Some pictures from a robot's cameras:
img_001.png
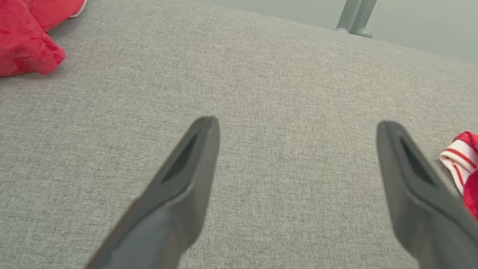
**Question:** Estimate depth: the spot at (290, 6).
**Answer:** about 73.6 centimetres

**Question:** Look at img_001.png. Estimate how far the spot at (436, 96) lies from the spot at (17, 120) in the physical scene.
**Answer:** about 35.2 centimetres

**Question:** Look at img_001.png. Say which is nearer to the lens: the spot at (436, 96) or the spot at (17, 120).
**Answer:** the spot at (17, 120)

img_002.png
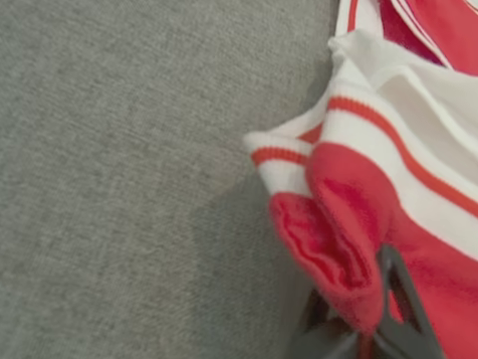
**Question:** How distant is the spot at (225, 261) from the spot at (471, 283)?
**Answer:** about 6.8 centimetres

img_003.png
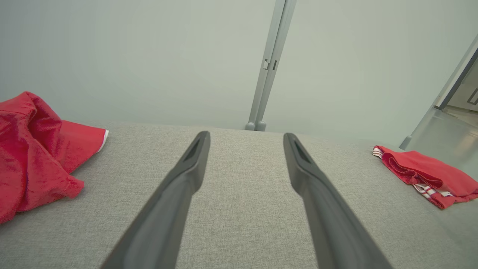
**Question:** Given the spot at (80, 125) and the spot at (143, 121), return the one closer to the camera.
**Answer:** the spot at (80, 125)

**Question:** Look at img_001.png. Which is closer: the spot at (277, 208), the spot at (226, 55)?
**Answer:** the spot at (277, 208)

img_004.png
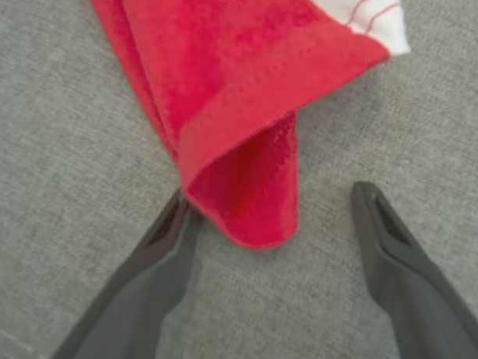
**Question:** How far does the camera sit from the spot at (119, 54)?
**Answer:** about 10.8 centimetres

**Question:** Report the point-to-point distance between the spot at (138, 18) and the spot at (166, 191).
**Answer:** about 4.8 centimetres

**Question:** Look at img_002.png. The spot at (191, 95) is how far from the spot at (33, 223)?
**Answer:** about 5.3 centimetres

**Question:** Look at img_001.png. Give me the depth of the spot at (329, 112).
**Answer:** about 30.9 centimetres

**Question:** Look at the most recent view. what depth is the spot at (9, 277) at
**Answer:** about 10.6 centimetres

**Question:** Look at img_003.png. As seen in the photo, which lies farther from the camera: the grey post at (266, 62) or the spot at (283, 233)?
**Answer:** the grey post at (266, 62)

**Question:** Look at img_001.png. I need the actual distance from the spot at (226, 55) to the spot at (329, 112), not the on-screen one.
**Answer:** about 10.4 centimetres

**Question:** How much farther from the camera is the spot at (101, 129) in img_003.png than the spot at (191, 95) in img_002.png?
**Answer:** 15.9 centimetres

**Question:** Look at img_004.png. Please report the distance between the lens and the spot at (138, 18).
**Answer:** about 10.3 centimetres

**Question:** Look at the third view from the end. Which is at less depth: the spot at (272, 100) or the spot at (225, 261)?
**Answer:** the spot at (225, 261)

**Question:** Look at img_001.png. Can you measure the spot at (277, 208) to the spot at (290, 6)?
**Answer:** about 58.6 centimetres

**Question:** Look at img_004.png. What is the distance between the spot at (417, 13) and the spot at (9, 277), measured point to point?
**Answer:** about 14.0 centimetres

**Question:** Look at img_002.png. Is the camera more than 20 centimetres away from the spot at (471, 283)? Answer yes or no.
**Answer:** no

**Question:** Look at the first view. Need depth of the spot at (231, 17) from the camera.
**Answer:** about 42.0 centimetres

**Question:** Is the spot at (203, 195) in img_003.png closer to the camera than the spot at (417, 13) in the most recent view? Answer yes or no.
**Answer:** no

